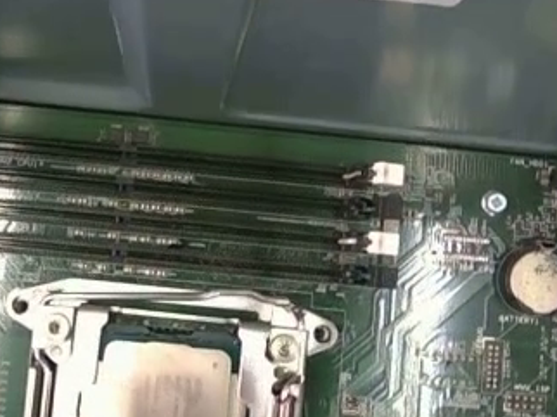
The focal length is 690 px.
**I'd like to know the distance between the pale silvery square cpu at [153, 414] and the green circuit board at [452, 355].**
approx 9.5 centimetres

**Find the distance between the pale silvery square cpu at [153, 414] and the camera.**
It's roughly 19.9 centimetres from the lens.

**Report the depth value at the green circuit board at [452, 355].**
I'd say 22.3 centimetres.

